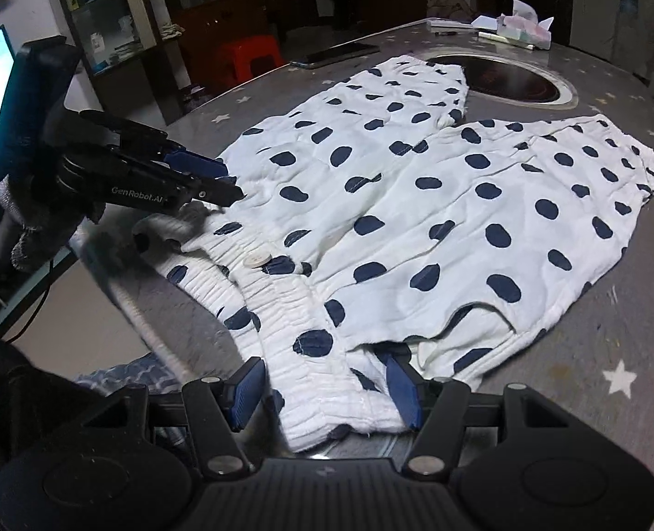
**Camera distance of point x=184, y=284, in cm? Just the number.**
21.6

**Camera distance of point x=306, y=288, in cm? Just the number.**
18.9

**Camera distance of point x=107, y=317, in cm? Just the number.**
108.1

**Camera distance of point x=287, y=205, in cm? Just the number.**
24.7

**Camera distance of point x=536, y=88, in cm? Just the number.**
42.0

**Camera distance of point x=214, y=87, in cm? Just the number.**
191.6

